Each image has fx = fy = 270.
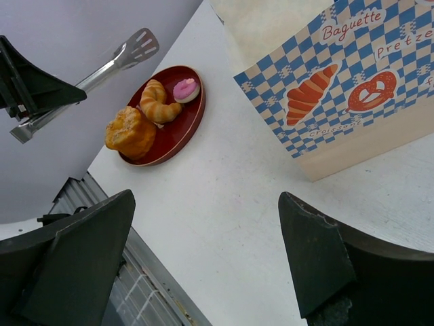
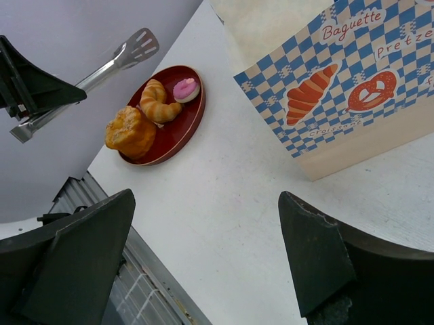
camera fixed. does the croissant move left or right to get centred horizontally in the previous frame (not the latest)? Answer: left
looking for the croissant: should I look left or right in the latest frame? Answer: right
